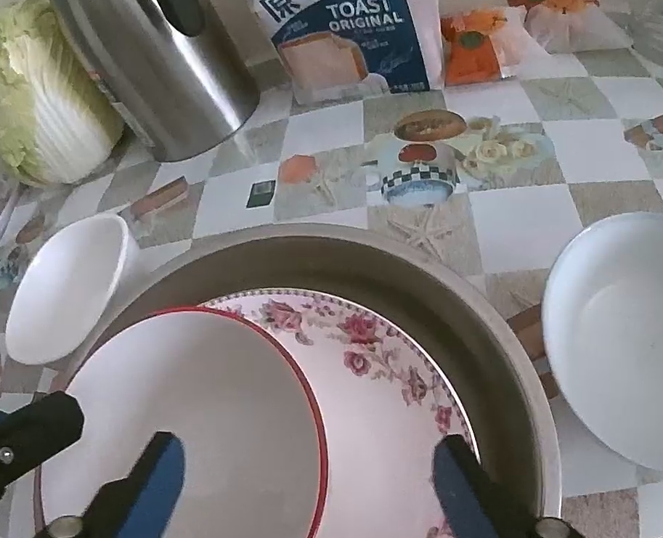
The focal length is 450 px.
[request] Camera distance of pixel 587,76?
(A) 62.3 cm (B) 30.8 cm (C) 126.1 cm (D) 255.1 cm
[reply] B
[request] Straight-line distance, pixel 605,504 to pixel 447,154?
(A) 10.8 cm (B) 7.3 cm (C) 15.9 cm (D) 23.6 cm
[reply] D
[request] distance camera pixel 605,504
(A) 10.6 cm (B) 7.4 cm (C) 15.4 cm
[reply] C
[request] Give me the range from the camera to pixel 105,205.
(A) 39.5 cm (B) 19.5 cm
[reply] A
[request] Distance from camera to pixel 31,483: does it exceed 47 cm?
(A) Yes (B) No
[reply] B
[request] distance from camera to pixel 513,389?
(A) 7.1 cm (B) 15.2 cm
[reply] B
